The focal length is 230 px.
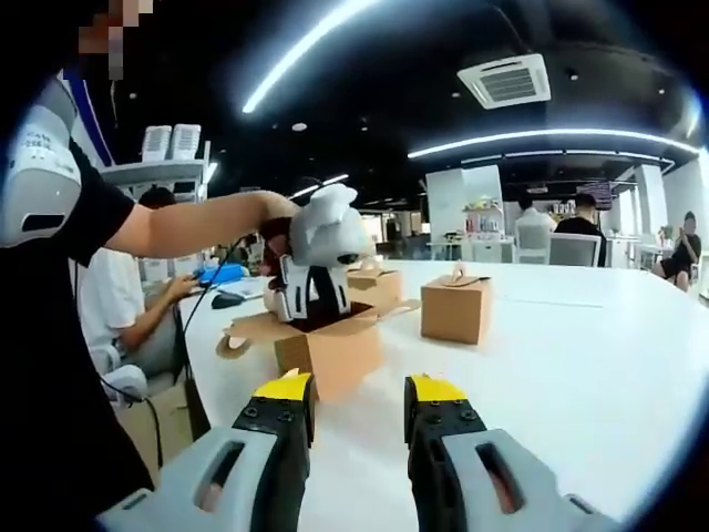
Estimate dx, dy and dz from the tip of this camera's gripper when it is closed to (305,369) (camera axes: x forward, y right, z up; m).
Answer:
(0.088, -0.067, -0.047)

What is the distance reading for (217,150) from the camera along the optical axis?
3103 millimetres

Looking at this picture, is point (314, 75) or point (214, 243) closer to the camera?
point (214, 243)

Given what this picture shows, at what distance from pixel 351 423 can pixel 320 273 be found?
17.5 cm

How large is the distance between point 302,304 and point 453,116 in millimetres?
3513

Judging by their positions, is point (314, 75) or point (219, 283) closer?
point (219, 283)

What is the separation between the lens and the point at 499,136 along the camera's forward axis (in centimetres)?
292.4

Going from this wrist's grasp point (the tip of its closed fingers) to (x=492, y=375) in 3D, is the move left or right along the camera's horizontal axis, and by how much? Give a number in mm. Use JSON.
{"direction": "right", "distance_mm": 142}

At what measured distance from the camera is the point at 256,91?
1.779m

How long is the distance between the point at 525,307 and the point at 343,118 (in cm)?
335.8

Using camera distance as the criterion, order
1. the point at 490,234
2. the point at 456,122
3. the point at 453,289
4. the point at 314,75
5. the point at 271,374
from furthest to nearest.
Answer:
the point at 490,234
the point at 456,122
the point at 314,75
the point at 453,289
the point at 271,374

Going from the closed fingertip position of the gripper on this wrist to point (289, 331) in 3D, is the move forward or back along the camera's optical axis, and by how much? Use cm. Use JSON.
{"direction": "forward", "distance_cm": 9.1}

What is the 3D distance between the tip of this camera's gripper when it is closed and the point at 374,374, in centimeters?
15.4

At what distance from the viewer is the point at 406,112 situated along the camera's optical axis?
2.669 meters

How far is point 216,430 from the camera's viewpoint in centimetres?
5.2

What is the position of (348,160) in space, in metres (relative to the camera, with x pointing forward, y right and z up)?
(4.434, -0.238, 2.208)

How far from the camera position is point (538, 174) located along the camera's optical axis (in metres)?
4.064

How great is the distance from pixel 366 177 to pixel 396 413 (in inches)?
223.08

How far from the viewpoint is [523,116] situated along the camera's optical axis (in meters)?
2.175

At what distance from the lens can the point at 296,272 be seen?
0.794 feet

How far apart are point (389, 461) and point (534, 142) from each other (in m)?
4.923

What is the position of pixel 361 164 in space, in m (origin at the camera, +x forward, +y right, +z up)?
(4.675, 0.036, 2.215)

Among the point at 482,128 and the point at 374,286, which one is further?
the point at 482,128

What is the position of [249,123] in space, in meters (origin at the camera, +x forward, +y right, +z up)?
(2.605, -1.577, 2.065)

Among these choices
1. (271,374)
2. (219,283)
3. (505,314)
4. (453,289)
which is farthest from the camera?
(219,283)

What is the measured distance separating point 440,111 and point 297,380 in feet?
11.339

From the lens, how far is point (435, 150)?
3759mm
